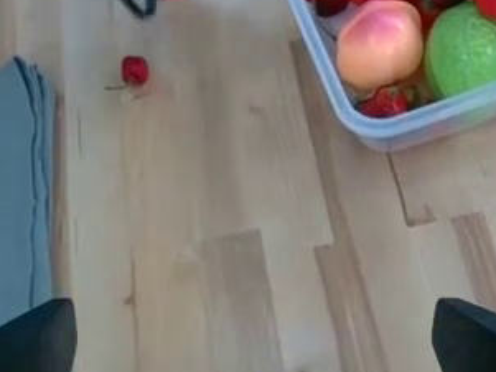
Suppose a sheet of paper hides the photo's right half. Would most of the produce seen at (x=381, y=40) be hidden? Yes.
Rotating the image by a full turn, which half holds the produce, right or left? Right.
